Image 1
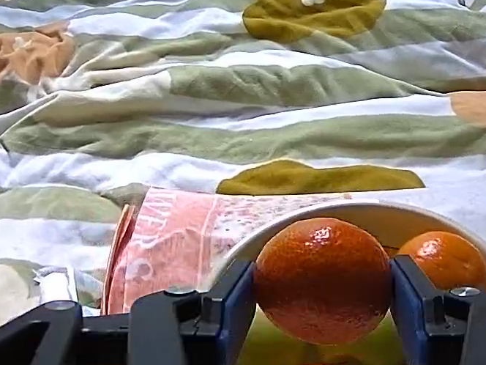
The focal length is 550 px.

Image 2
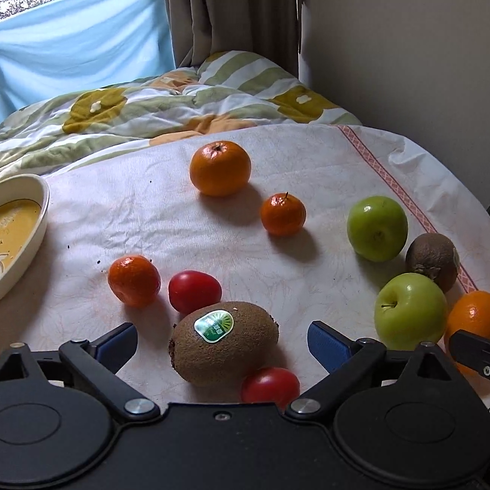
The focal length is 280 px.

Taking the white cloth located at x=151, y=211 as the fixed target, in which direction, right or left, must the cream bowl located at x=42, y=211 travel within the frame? right
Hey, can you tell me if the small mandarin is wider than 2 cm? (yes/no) yes
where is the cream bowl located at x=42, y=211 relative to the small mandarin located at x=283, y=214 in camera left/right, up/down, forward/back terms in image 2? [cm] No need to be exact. left by 22 cm, then up by 1 cm, then forward by 1 cm
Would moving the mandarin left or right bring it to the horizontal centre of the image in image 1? left
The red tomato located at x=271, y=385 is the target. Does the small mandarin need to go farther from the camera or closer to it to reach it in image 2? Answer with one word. closer
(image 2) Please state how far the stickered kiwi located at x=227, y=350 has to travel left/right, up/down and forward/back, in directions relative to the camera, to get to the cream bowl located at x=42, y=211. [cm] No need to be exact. left by 17 cm, then up by 9 cm, then forward by 8 cm
